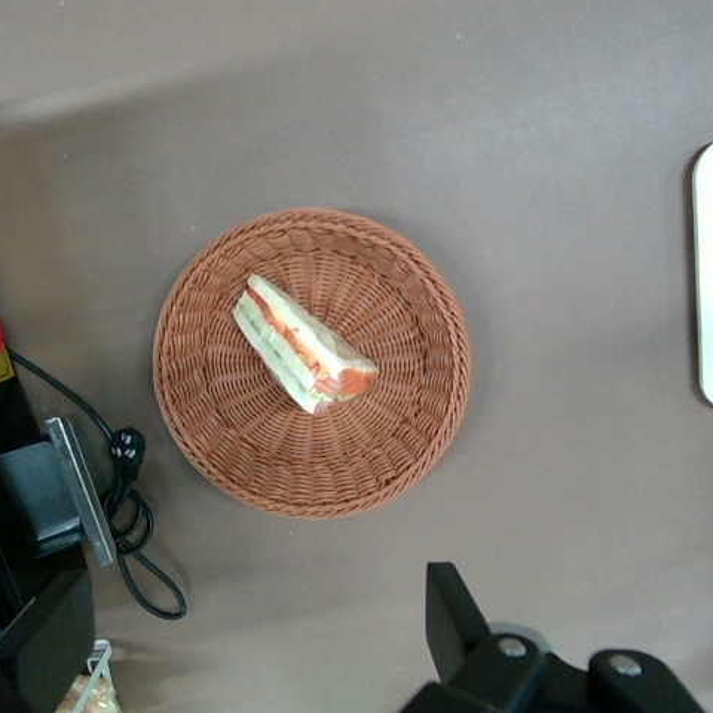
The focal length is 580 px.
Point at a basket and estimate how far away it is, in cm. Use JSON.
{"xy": [288, 461], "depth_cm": 59.1}
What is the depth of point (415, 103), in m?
0.53
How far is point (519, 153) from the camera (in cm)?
53.8
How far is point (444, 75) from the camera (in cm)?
52.4
